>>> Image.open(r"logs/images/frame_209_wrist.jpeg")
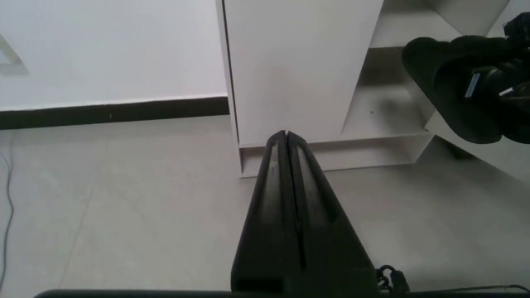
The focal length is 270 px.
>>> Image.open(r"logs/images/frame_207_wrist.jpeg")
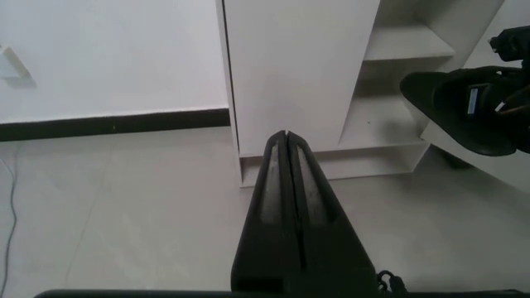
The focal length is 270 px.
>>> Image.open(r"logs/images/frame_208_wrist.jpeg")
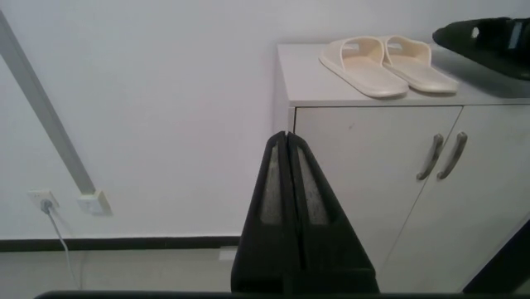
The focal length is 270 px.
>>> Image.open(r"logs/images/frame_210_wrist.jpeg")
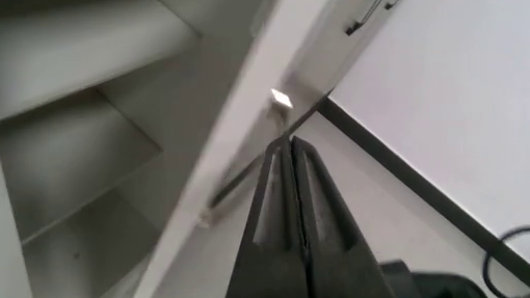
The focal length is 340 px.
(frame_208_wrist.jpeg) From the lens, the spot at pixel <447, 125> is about 43.5 centimetres away.
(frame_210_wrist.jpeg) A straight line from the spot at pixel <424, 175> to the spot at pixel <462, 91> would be 33.2 centimetres long.
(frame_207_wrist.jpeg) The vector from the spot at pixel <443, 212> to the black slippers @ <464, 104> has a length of 49.9 centimetres.
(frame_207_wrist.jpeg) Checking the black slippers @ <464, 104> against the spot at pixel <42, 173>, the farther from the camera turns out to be the spot at pixel <42, 173>.
